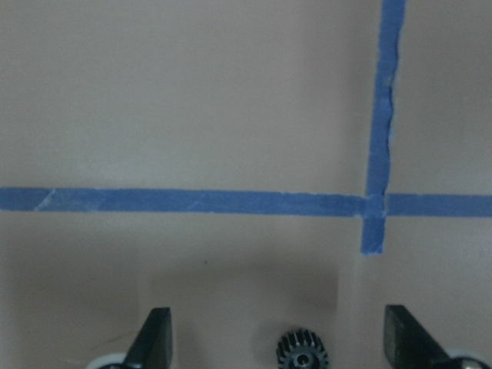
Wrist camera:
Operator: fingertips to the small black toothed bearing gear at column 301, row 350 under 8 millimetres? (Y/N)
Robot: N.
